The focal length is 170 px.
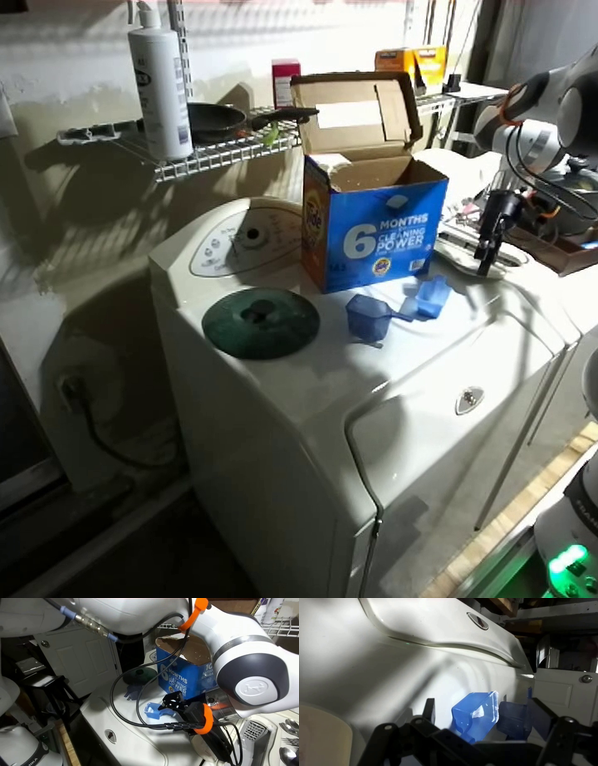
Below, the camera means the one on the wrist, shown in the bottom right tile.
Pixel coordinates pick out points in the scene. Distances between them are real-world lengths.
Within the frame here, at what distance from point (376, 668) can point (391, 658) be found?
19 mm

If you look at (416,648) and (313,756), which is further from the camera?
(416,648)

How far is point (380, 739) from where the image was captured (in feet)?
0.315

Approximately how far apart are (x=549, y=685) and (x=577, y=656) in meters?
2.495

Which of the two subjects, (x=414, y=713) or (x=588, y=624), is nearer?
(x=414, y=713)

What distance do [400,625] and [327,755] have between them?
0.144 metres

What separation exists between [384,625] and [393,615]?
2.1 centimetres

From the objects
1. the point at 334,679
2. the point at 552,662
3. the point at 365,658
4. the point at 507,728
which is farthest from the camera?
the point at 552,662

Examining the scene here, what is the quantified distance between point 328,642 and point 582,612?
167.8 cm

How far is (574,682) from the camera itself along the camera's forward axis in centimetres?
143.2

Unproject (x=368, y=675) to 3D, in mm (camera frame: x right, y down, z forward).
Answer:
(-78, -8, 164)

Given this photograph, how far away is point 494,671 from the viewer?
14.63 inches

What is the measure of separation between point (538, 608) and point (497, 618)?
408 mm

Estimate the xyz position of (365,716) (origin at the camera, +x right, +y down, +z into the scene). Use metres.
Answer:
(-0.080, 0.032, 0.163)

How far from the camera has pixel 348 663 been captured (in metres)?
0.150

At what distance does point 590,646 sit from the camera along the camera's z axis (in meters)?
3.239

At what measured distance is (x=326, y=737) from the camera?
0.125 meters

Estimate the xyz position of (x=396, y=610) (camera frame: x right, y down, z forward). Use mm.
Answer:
(-62, -85, 200)

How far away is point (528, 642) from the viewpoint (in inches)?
61.28

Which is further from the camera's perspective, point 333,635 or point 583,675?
point 583,675

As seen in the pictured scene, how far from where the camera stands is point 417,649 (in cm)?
20.7

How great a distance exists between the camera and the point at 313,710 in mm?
124

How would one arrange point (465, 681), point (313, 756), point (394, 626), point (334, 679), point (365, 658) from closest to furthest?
point (313, 756) → point (334, 679) → point (365, 658) → point (394, 626) → point (465, 681)
